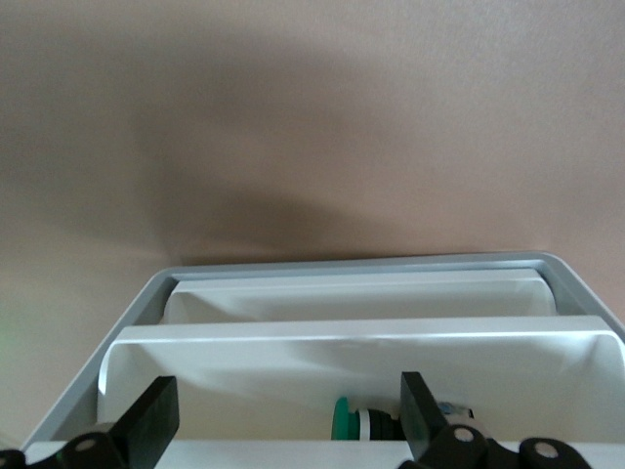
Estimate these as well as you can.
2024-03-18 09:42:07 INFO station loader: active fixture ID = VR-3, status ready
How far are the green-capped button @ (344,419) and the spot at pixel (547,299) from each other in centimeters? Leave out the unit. 14.4
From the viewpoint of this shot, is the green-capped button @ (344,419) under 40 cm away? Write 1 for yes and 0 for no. 1
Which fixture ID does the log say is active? The active fixture ID is VR-3.
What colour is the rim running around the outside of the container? Grey
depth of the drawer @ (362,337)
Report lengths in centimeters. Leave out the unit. 18.9
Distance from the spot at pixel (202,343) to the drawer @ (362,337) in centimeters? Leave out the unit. 8.5
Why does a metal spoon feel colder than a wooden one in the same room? Metal conducts heat away from your hand faster than wood does.
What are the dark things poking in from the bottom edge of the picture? They are the fingers of the gripper.
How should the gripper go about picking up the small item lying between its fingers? Close the fingers gently around its body and lift it straight up so it clears the sides.
